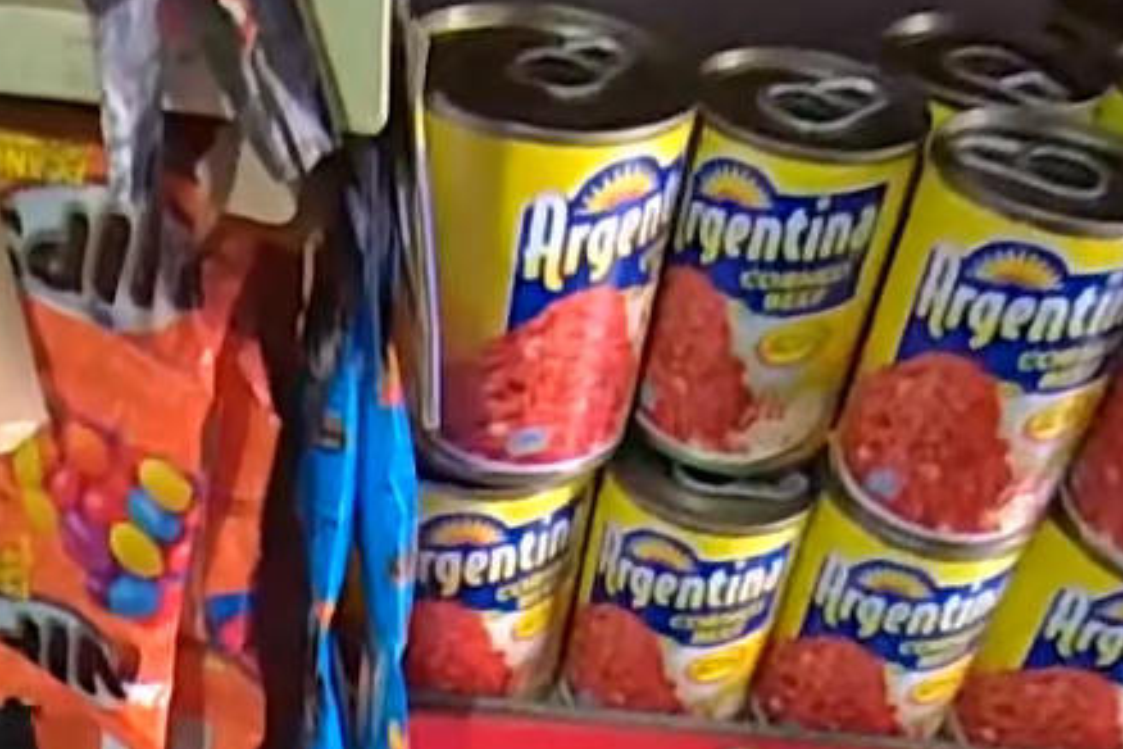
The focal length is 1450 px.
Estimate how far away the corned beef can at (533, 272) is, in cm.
33.4
